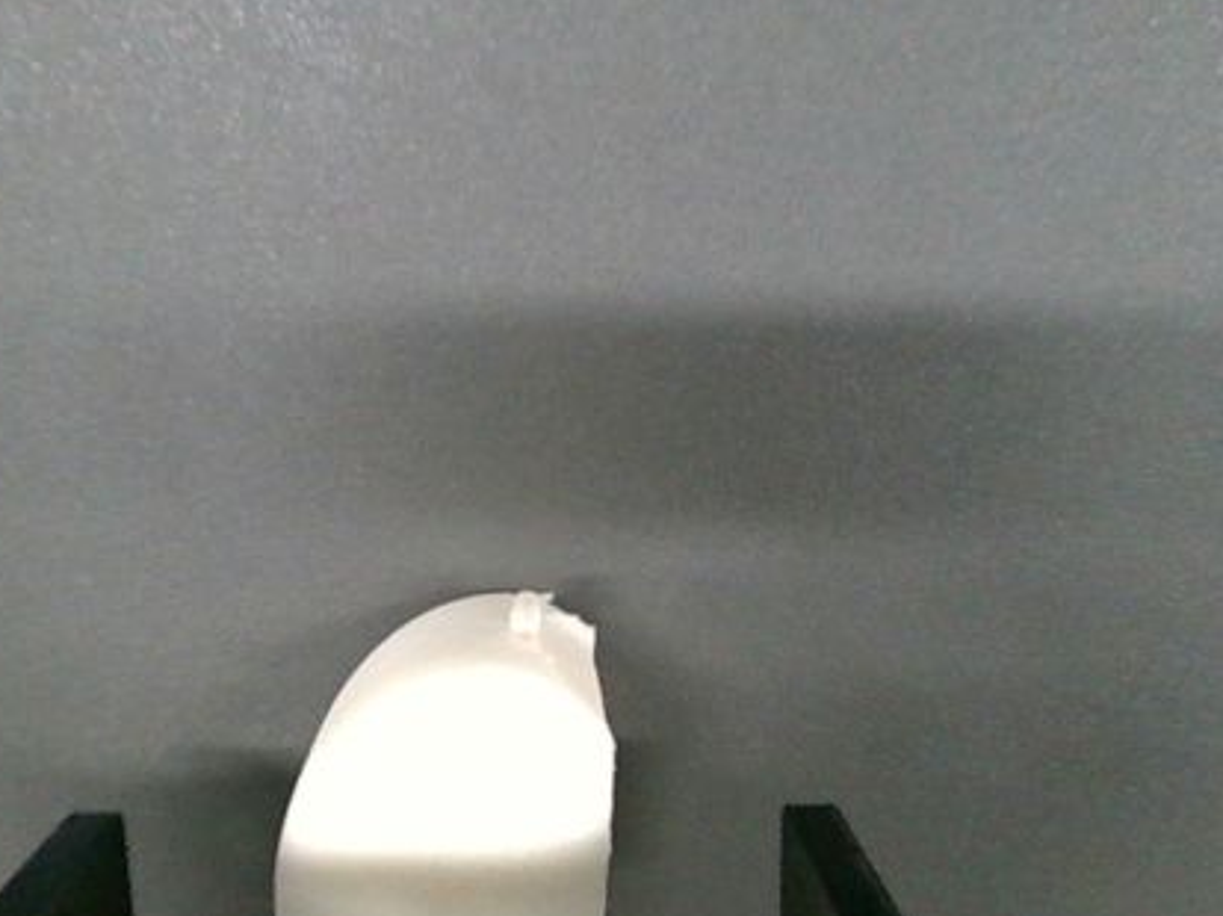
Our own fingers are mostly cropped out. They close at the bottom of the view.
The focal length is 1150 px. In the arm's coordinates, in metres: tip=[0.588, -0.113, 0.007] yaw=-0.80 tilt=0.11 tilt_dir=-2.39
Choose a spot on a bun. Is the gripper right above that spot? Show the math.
Bun: at (453, 899)
Where the gripper would land: (460, 885)
Offset right in the image ≈ 0.001 m
Offset up in the image ≈ 0.013 m
Image right, in the arm's axes = (cos(yaw), sin(yaw)) = (cos(-0.80), sin(-0.80)) = (0.697, -0.717)
Image up, in the arm's axes = (-sin(yaw), cos(yaw)) = (0.717, 0.697)
Move = offset right · image right + offset up · image up = 0.001 · (0.697, -0.717) + 0.013 · (0.717, 0.697) = (0.010, 0.008) m
Goal = tip + move = (0.588, -0.113) + (0.010, 0.008) = (0.598, -0.105) m
Length of the move = √(0.010² + 0.008²) = 0.013 m
Lined up (within 0.02 m)? 0.013 < 0.02, so yes
